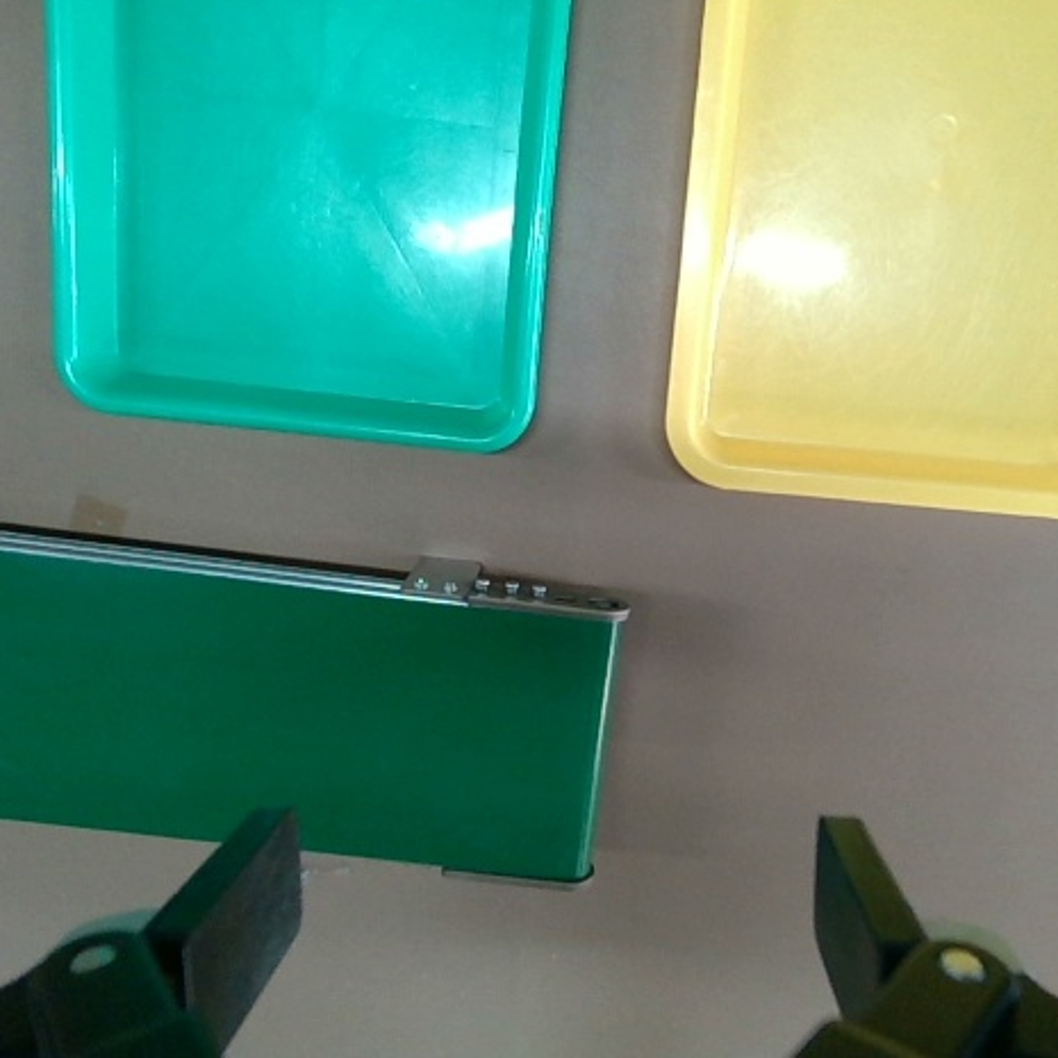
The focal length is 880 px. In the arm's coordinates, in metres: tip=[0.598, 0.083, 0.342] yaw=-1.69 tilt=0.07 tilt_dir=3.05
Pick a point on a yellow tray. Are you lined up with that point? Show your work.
Yellow tray: pixel (954, 164)
Going straight down, the gripper lands at: (598, 511)
Error right in the picture ≈ 0.192 m
Error up in the picture ≈ 0.185 m
Picture right, in the arm's axes = (cos(yaw), sin(yaw)) = (cos(-1.69), sin(-1.69)) = (-0.119, -0.993)
Picture up, in the arm's axes = (-sin(yaw), cos(yaw)) = (0.993, -0.119)
Move = error right × picture right + error up × picture up = 0.192 × (-0.119, -0.993) + 0.185 × (0.993, -0.119) = (0.161, -0.213) m
Goal = tip + move = (0.598, 0.083) + (0.161, -0.213) = (0.759, -0.130) m
Distance to move = √(0.161² + (-0.213)²) = 0.267 m
Lined up (within 0.02 m)? 0.267 ≥ 0.02, so no
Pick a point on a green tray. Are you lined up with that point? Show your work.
Green tray: pixel (308, 158)
Going straight down, the gripper lands at: (598, 511)
Error right in the picture ≈ -0.149 m
Error up in the picture ≈ 0.193 m
Picture right, in the arm's axes = (cos(yaw), sin(yaw)) = (cos(-1.69), sin(-1.69)) = (-0.119, -0.993)
Picture up, in the arm's axes = (-sin(yaw), cos(yaw)) = (0.993, -0.119)
Move = error right × picture right + error up × picture up = -0.149 × (-0.119, -0.993) + 0.193 × (0.993, -0.119) = (0.209, 0.125) m
Goal = tip + move = (0.598, 0.083) + (0.209, 0.125) = (0.807, 0.208) m
Distance to move = √(0.209² + 0.125²) = 0.244 m
Lined up (within 0.02 m)? 0.244 ≥ 0.02, so no
